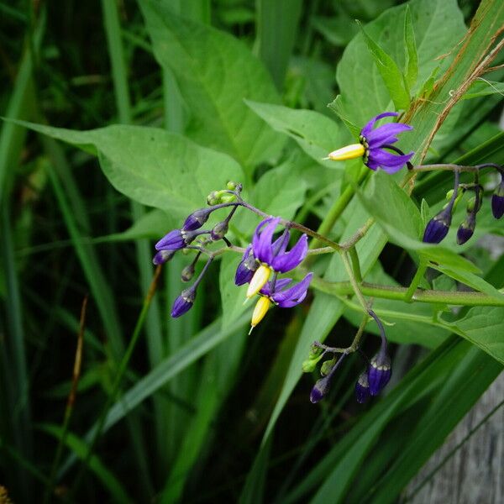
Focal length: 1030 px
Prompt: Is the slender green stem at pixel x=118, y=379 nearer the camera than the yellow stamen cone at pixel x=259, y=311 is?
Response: no

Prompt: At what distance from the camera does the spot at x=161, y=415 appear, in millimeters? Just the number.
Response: 303

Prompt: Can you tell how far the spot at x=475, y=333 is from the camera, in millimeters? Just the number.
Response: 188

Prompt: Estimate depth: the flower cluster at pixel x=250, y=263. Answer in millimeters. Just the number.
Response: 179

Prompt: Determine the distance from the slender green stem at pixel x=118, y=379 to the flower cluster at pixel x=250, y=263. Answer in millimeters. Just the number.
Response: 82

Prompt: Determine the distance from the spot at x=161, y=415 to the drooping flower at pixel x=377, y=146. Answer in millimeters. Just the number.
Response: 151

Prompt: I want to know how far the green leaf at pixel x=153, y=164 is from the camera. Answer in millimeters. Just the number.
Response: 225

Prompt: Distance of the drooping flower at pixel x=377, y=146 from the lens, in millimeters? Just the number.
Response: 175

